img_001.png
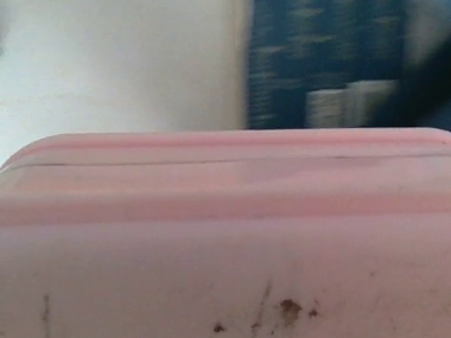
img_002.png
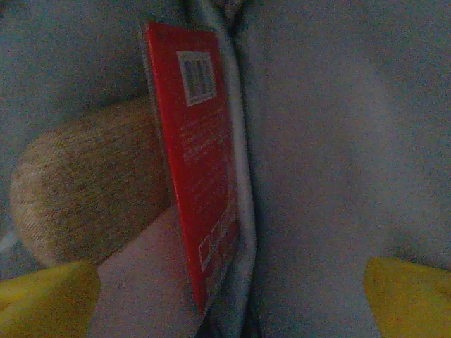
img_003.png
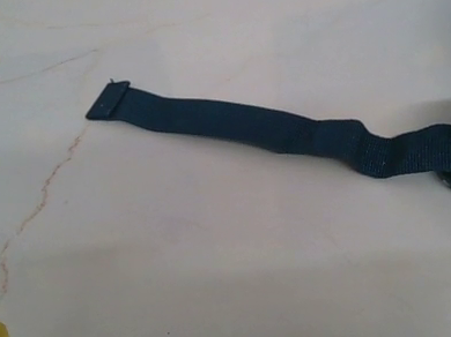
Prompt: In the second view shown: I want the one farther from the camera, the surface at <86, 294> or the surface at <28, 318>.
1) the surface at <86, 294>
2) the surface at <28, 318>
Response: 1)

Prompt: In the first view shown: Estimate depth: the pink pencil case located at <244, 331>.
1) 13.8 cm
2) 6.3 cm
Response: 2)

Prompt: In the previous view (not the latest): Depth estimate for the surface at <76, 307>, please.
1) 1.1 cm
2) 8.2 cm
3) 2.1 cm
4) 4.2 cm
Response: 2)

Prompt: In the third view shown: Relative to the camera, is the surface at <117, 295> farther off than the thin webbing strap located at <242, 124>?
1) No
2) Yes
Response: 1)

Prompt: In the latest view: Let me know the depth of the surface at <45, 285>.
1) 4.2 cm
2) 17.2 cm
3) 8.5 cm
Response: 2)

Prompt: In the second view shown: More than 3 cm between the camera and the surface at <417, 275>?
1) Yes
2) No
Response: 1)

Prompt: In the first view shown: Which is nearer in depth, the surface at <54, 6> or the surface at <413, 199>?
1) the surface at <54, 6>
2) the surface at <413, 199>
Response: 2)

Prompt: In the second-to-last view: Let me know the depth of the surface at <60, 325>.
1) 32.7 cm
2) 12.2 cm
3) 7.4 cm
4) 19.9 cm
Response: 3)

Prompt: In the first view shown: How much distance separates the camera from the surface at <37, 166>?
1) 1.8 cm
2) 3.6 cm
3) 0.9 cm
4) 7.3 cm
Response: 4)

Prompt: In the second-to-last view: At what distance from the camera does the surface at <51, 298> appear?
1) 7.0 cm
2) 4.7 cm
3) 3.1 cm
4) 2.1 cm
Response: 1)

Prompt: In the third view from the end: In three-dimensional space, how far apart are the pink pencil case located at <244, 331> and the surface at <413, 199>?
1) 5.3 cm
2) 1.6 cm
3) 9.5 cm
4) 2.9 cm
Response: 4)

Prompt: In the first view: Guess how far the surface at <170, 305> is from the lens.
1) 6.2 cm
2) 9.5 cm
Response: 1)

